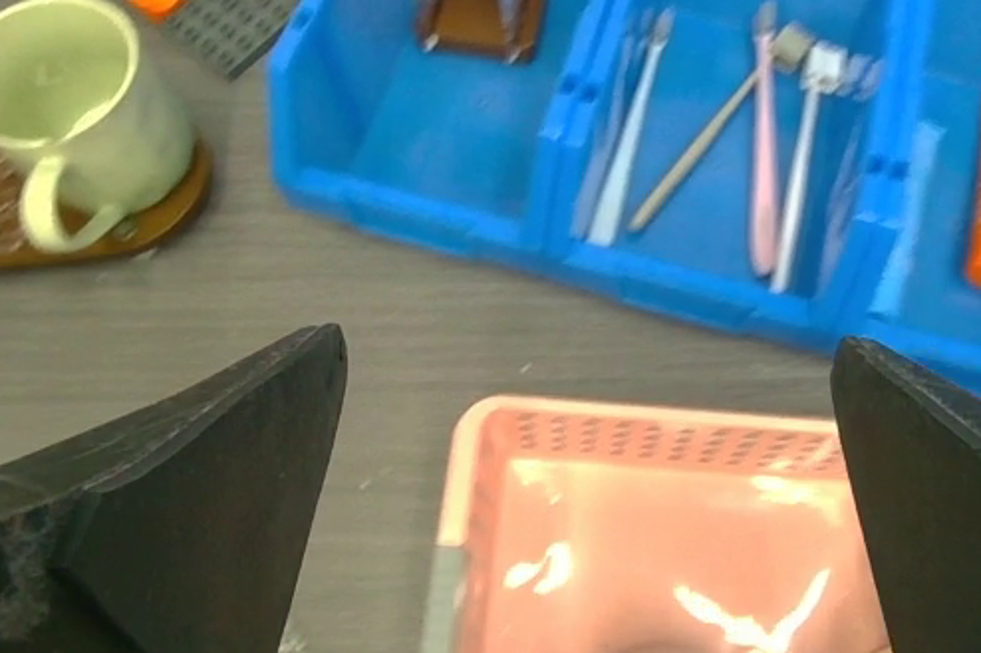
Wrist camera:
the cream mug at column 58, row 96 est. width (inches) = 3.0
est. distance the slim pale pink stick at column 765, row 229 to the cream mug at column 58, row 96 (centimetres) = 40.0
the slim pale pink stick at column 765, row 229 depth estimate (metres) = 0.502
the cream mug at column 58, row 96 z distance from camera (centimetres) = 46.4
